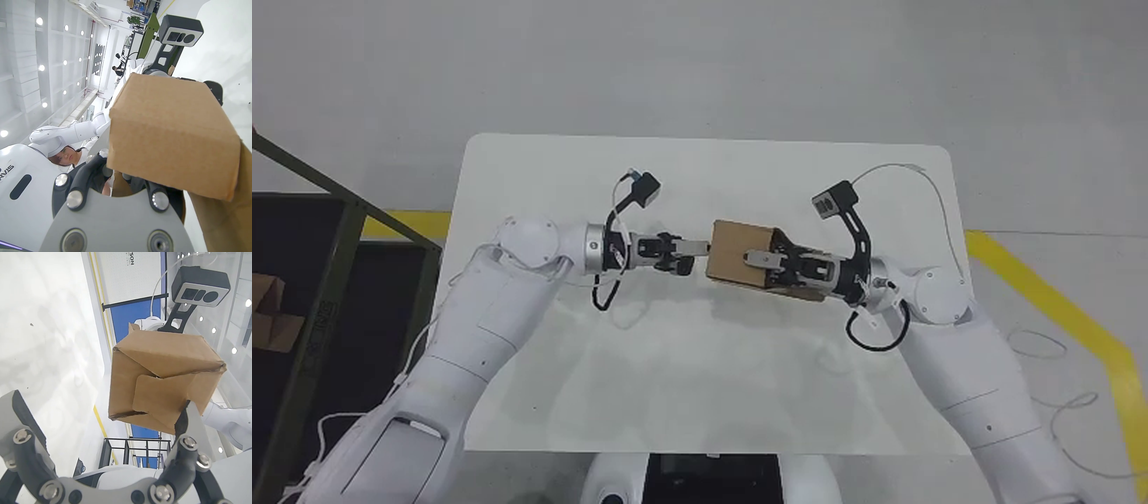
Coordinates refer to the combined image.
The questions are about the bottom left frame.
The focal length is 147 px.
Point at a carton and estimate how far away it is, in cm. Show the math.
Location: (163, 382)
Edges: (111, 373), (215, 389)
Size in the image = sqrt((215 - 111)**2 + (389 - 373)**2) = 105 px
Actual size ~ 8.1 cm
Distance = focal length * actual size / size in the image = 147 * 8.1 / 105 = 11.3 cm
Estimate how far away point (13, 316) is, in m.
0.202
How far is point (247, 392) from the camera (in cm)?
434.8
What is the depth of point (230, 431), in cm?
49.8
